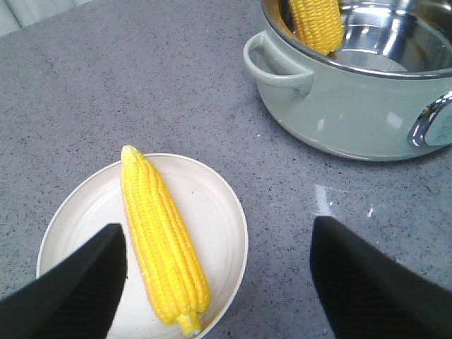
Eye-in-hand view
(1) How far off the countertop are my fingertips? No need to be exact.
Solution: 22 cm
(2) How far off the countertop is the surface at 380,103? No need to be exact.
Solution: 11 cm
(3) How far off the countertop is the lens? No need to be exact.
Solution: 34 cm
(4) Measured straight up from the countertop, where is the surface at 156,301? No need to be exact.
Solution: 4 cm
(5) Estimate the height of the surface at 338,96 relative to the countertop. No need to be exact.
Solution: 11 cm
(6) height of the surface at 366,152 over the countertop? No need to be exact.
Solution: 4 cm
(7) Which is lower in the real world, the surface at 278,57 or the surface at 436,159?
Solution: the surface at 436,159
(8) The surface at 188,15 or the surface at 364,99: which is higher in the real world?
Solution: the surface at 364,99
